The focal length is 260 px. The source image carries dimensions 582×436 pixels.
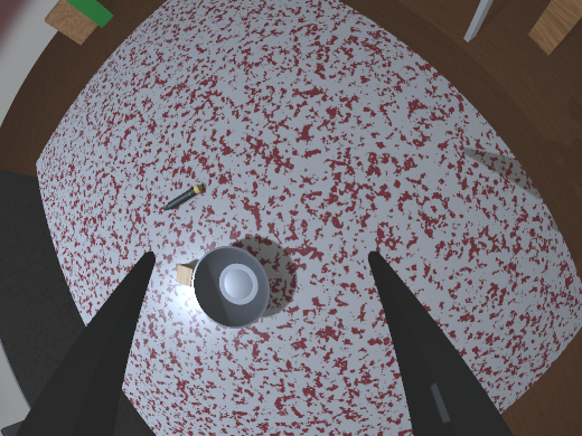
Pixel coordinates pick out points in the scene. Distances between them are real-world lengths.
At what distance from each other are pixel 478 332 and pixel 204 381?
0.477 m

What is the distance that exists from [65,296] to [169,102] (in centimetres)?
60.6

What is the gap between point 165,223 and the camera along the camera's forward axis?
0.438 meters

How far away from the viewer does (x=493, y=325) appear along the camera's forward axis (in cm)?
31.4

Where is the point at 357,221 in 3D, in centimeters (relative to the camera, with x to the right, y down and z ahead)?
(9.6, 0.6, 37.2)

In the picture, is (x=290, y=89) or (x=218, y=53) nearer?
(x=290, y=89)

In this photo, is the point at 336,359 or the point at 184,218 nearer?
the point at 336,359

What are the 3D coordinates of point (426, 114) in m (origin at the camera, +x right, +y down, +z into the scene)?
(0.219, -0.160, 0.358)

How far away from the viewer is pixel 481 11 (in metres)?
0.766

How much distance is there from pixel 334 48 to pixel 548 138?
144.3cm

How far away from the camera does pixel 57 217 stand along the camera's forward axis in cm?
52.1

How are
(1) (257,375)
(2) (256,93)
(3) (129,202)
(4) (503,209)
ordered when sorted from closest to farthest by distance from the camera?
(4) (503,209) → (1) (257,375) → (2) (256,93) → (3) (129,202)

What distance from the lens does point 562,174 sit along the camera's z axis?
880mm

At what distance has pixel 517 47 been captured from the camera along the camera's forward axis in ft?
3.099

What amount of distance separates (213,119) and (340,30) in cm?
29.1

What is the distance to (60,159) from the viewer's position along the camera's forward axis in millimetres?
536

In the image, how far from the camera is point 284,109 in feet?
1.330
